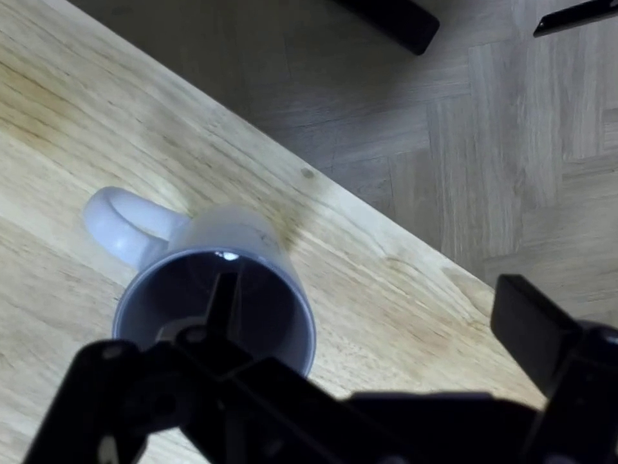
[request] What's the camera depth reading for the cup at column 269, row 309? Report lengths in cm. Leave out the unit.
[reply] 27.9
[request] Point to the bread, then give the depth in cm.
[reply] No bread visible
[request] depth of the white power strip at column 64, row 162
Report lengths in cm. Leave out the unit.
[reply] White power strip not visible
